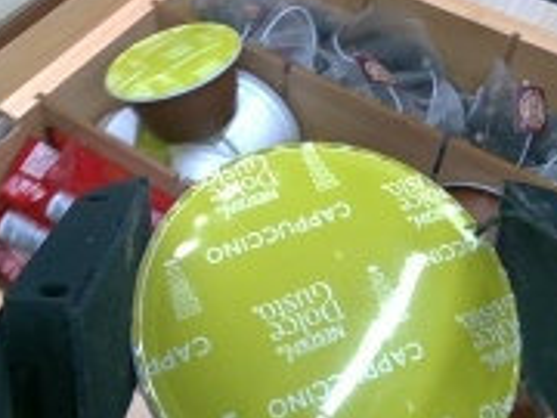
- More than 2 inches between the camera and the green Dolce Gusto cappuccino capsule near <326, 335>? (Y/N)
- Y
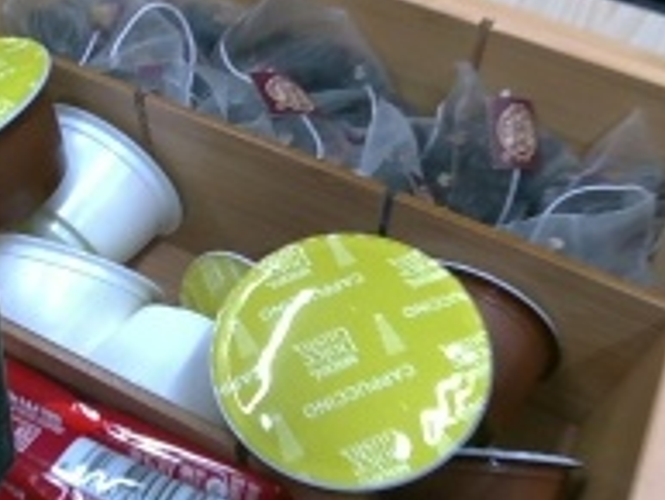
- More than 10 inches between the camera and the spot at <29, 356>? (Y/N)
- N
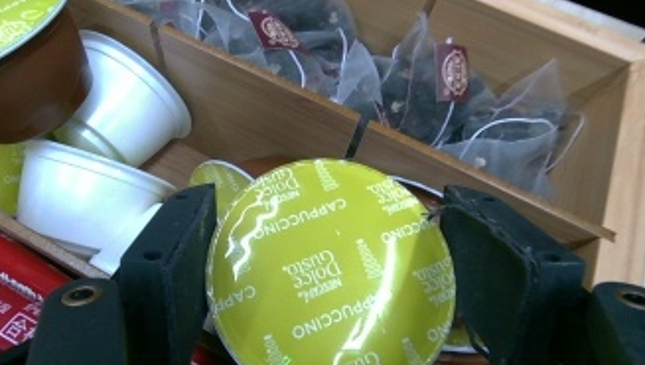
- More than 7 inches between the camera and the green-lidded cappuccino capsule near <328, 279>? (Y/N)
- N
